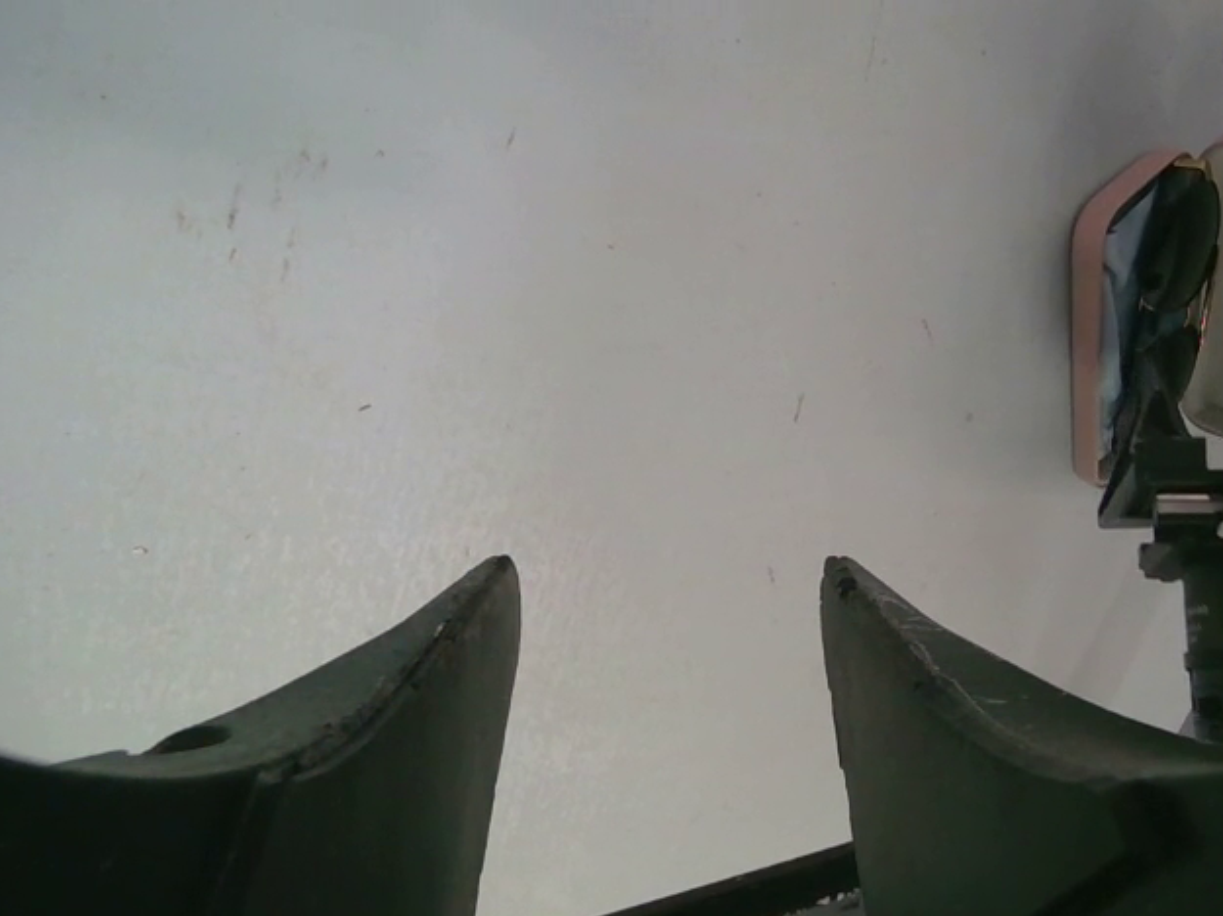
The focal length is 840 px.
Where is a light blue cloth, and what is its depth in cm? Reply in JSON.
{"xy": [1120, 284], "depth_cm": 35.9}
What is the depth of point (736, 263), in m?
0.261
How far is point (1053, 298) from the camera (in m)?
0.368
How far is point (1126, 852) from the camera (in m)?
0.050
